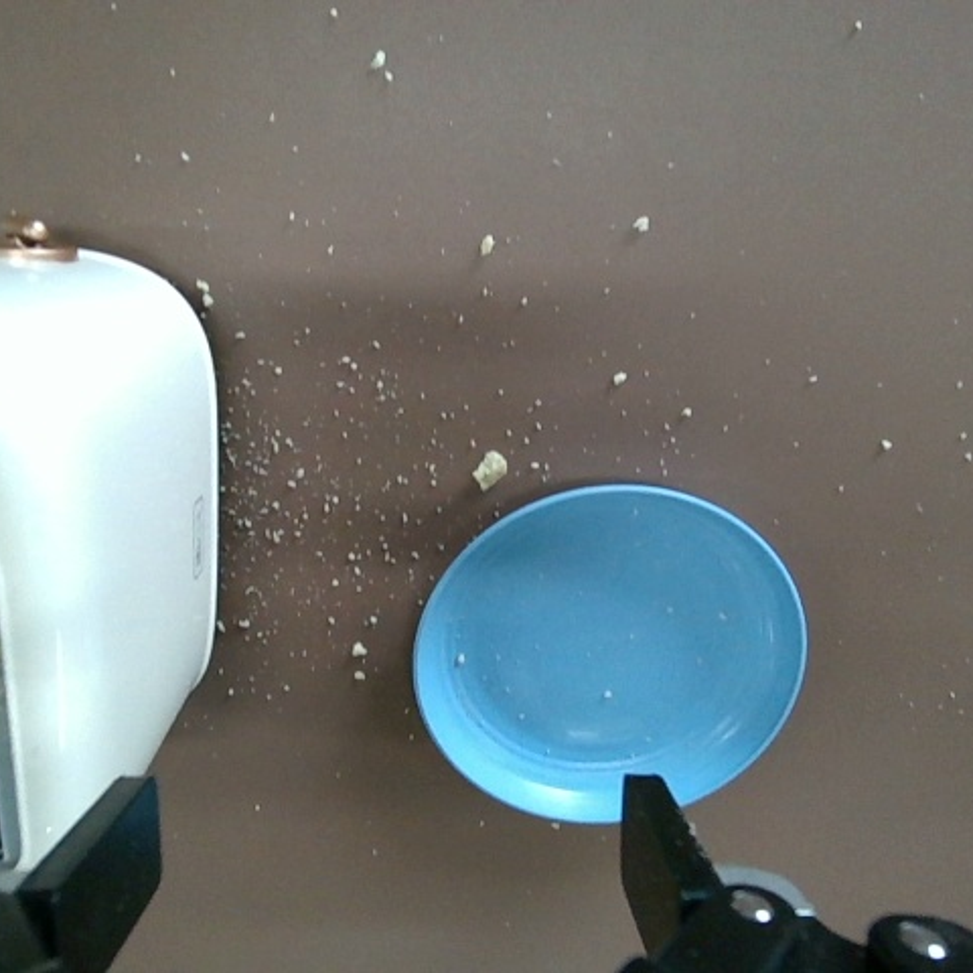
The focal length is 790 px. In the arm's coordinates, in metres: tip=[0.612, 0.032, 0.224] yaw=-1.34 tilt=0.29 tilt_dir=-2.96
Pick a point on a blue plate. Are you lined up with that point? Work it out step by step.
Blue plate: pixel (613, 633)
Spot straight below the gripper: (427, 444)
Gap right in the picture ≈ 0.095 m
Gap up in the picture ≈ -0.102 m
Picture right, in the arm's axes = (cos(yaw), sin(yaw)) = (cos(-1.34), sin(-1.34)) = (0.229, -0.973)
Picture up, in the arm's axes = (-sin(yaw), cos(yaw)) = (0.973, 0.229)
Move = gap right × picture right + gap up × picture up = 0.095 × (0.229, -0.973) + (-0.102) × (0.973, 0.229) = (-0.077, -0.116) m
Target = tip + move = (0.612, 0.032) + (-0.077, -0.116) = (0.535, -0.084) m
Length of the move = √((-0.077)² + (-0.116)²) = 0.139 m
Lined up (within 0.02 m)? 0.139 ≥ 0.02, so no
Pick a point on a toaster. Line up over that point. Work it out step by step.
Toaster: pixel (5, 420)
Spot straight below the gripper: (427, 444)
Gap right in the picture ≈ -0.110 m
Gap up in the picture ≈ 0.061 m
Picture right, in the arm's axes = (cos(yaw), sin(yaw)) = (cos(-1.34), sin(-1.34)) = (0.229, -0.973)
Picture up, in the arm's axes = (-sin(yaw), cos(yaw)) = (0.973, 0.229)
Move = gap right × picture right + gap up × picture up = -0.110 × (0.229, -0.973) + 0.061 × (0.973, 0.229) = (0.034, 0.121) m
Target = tip + move = (0.612, 0.032) + (0.034, 0.121) = (0.646, 0.153) m
Length of the move = √(0.034² + 0.121²) = 0.126 m
Lined up already (within 0.02 m)? 0.126 ≥ 0.02, so no
